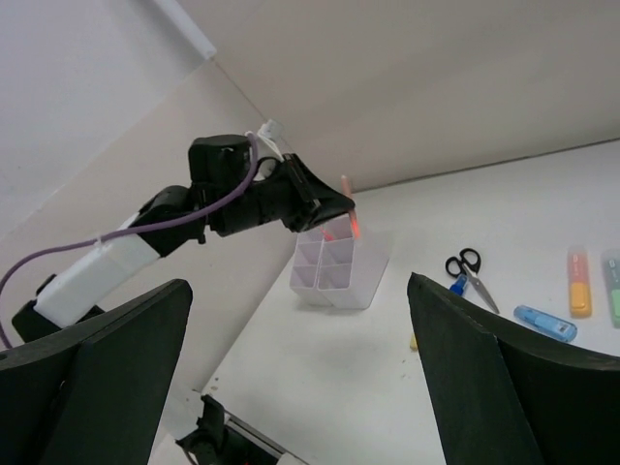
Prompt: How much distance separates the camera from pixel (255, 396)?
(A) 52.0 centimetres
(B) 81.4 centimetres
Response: B

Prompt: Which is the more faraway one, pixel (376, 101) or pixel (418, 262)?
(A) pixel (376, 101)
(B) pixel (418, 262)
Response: A

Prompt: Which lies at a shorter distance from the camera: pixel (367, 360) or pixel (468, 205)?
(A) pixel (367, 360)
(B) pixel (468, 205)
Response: A

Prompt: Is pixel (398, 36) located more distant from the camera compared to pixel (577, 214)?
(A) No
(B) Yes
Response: B

